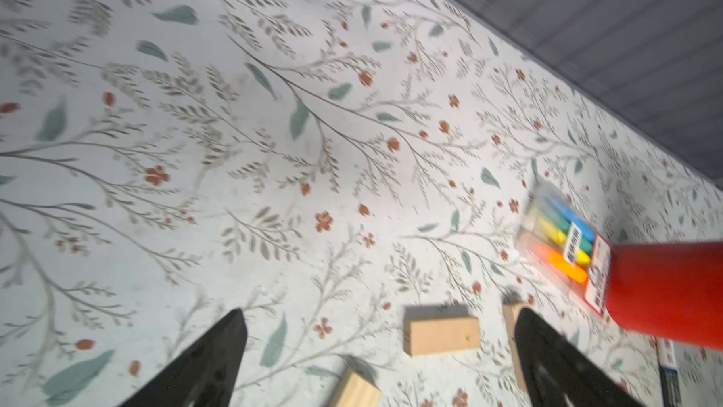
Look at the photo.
The axial distance from the jaws to the marker seen at (558,205) is 227 mm.
The tan wood block seen at (432,336) lies ahead of the gripper tips, along the gripper axis, by 92 mm.
The lateral correction needed for the marker seen at (558,205) is to the right.
The tan wood block seen at (432,336) lies to the gripper's right.
